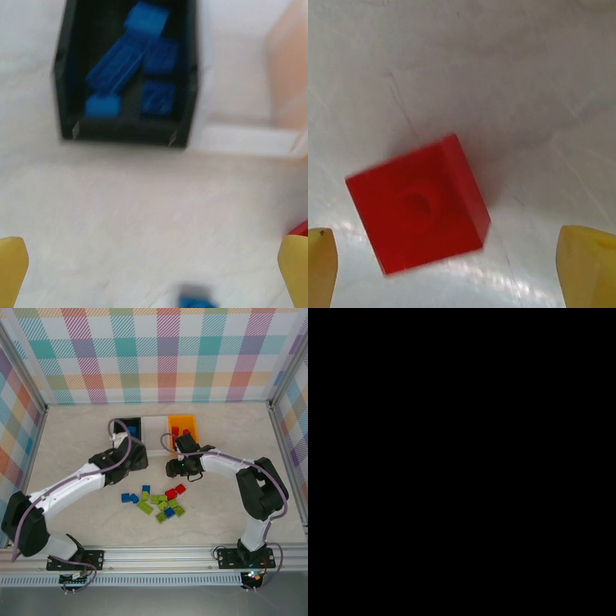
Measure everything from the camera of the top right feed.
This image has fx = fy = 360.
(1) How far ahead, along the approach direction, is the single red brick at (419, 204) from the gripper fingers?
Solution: 12 mm
